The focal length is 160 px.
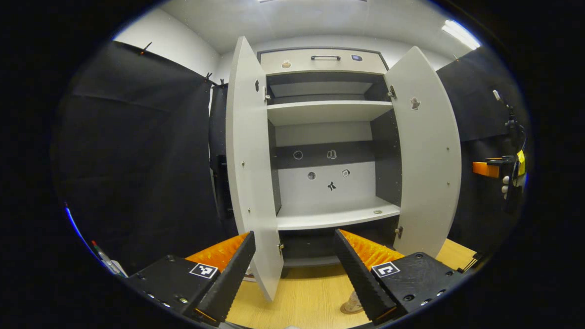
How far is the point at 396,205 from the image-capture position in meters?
0.497

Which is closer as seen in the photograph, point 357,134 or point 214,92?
point 357,134

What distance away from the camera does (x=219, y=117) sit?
103.4cm

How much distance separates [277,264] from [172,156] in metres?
0.805

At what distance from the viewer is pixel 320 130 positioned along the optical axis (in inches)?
28.11

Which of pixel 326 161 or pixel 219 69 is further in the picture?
pixel 219 69

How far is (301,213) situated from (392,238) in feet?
1.313

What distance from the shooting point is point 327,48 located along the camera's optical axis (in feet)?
1.504

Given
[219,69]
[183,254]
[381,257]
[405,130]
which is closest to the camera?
[381,257]

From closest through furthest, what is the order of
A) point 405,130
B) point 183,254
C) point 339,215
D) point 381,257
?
point 381,257
point 405,130
point 339,215
point 183,254

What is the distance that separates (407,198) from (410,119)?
0.962ft

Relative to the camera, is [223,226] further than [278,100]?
Yes

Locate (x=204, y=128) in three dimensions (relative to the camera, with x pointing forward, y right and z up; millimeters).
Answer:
(969, -620, 286)

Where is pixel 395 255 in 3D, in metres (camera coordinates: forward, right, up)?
(0.081, 0.076, -0.078)

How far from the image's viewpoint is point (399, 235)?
42.9cm

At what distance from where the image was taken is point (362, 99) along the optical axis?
69.1 centimetres

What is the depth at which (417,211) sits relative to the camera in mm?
354

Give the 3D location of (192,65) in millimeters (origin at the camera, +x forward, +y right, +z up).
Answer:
(1063, -1039, 1153)

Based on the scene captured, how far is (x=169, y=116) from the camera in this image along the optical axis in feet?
2.141

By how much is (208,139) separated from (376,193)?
1.137 metres

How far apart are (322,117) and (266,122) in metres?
0.262

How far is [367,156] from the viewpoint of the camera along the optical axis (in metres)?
0.710

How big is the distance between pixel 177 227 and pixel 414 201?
112.1 centimetres
